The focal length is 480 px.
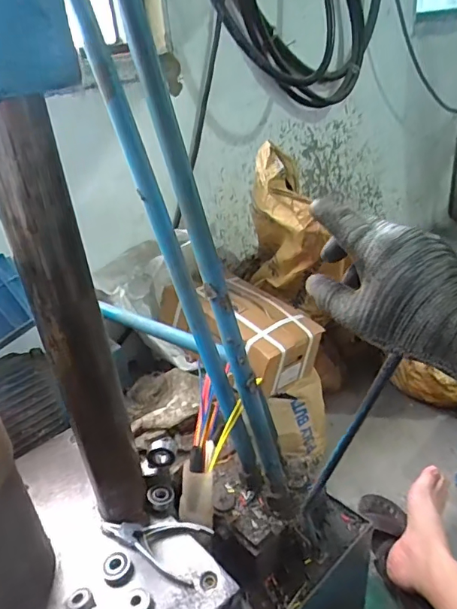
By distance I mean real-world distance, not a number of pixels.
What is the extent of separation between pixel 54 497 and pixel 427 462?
0.990 metres

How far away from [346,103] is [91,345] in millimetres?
1548

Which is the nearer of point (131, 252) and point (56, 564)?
point (56, 564)

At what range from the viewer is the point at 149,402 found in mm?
1005

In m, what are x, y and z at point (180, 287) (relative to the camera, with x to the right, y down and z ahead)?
(-0.062, -0.022, 0.616)

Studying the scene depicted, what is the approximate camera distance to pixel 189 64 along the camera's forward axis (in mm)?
1199

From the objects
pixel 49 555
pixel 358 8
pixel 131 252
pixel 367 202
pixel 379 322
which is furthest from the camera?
pixel 367 202

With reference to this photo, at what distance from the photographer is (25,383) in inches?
35.16

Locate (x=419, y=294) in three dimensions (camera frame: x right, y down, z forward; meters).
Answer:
(0.134, -0.007, 0.334)

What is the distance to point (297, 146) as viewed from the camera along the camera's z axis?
5.259 ft

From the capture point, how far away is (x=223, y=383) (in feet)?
2.211

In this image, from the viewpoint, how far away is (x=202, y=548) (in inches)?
22.62

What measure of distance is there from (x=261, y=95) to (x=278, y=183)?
0.445m

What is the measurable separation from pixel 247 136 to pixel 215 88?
0.684 feet

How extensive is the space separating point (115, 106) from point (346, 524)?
2.384ft

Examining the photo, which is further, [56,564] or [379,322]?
[56,564]

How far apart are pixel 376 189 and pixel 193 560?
1.914m

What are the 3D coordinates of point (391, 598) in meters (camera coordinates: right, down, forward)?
(0.315, 0.569, 0.924)

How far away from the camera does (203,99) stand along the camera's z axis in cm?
125.0

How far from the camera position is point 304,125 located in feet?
5.150

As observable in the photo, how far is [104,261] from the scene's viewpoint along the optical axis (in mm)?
1183

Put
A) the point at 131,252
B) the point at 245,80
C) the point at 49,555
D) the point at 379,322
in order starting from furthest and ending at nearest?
1. the point at 245,80
2. the point at 131,252
3. the point at 49,555
4. the point at 379,322
